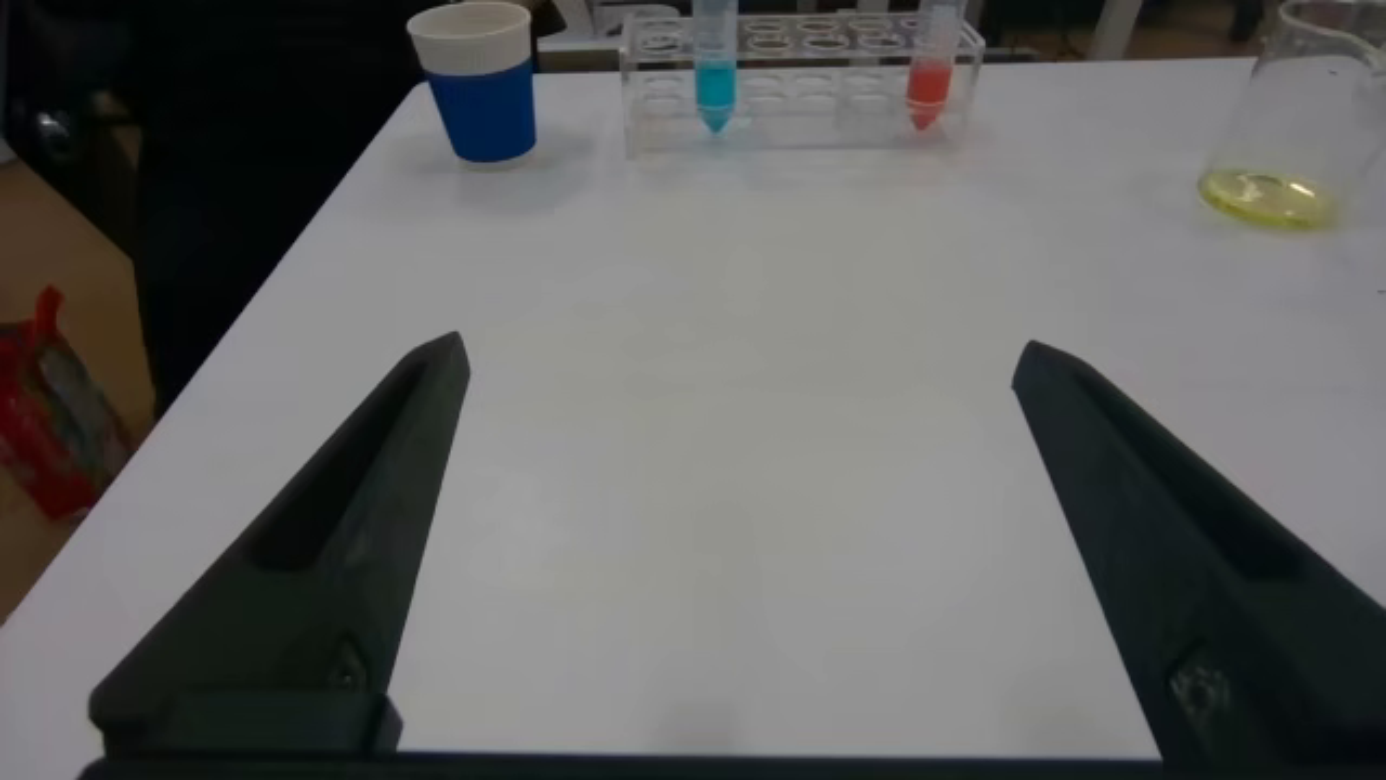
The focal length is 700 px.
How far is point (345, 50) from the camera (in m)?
0.797
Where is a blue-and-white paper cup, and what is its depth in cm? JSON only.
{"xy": [468, 61], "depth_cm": 42.6}
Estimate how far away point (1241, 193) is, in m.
0.407
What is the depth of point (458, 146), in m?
0.477
